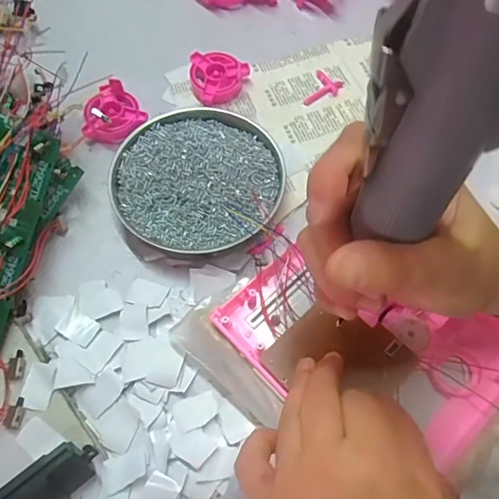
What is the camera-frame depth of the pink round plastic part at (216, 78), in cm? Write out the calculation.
Edges: (188, 74), (250, 74)
Real size across the line of sight ≈ 5.7 cm
Size in pixels = 250 − 188 = 62 px
Focal length ≈ 470 px
Depth = focal length × real size ÷ size in pixels = 470 × 5.7 ÷ 62 = 43.2 cm
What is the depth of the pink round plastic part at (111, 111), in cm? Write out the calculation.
Edges: (84, 137), (133, 96)
Real size across the line of sight ≈ 5.6 cm
Size in pixels = √((133 − 84)² + (137 − 96)²) = 64 px
Depth = focal length × real size ÷ size in pixels = 470 × 5.6 ÷ 64 = 41.1 cm
